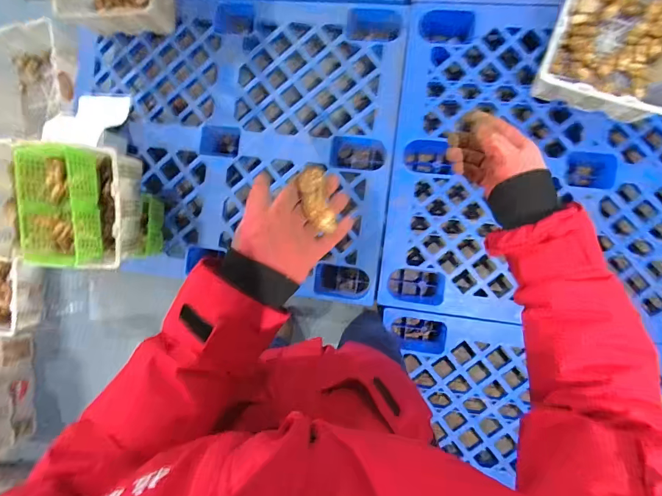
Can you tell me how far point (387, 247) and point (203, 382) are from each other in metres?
0.922

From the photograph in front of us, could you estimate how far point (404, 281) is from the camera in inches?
51.51

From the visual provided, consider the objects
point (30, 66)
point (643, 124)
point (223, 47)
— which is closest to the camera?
point (643, 124)

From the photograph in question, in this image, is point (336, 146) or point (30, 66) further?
point (30, 66)

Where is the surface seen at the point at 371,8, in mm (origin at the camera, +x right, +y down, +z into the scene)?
(130, -768, 1214)

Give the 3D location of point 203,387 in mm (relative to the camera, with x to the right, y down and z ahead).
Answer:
(-118, 130, 350)

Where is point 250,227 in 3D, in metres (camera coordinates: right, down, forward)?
(-0.079, -0.020, 0.369)

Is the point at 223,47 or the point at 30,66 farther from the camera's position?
the point at 30,66

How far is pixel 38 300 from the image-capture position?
1.467m

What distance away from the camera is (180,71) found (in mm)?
1351

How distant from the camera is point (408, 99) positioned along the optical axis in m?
1.195

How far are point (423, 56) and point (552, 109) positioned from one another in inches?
16.49

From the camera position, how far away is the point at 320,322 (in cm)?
139.0

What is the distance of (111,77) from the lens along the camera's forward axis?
4.544ft

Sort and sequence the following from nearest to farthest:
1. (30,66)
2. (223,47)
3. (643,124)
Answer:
1. (643,124)
2. (223,47)
3. (30,66)

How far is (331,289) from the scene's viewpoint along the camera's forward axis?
1323 millimetres

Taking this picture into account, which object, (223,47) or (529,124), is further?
(223,47)

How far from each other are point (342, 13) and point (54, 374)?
1.794 m

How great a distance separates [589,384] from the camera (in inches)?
13.69

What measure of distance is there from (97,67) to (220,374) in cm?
146.7

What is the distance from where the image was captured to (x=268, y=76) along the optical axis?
4.232 ft

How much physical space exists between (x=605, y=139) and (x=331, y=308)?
1005 millimetres

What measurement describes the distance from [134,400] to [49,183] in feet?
3.585
